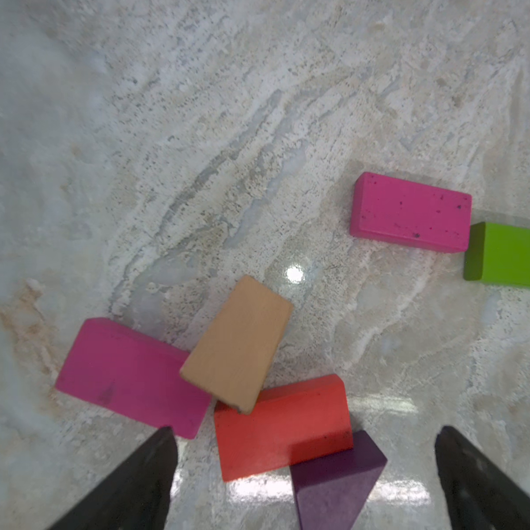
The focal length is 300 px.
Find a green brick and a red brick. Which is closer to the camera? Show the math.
Green brick: at (521, 257), depth ~ 15.9 cm
Red brick: at (282, 426), depth ~ 13.5 cm
Depths: 13.5 < 15.9
Answer: red brick
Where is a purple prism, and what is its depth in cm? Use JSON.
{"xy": [338, 486], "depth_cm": 12.6}
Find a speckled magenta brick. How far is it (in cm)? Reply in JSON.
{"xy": [411, 213], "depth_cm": 14.9}
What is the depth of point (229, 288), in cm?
14.7
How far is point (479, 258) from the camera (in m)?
0.16
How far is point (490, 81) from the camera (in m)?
0.18
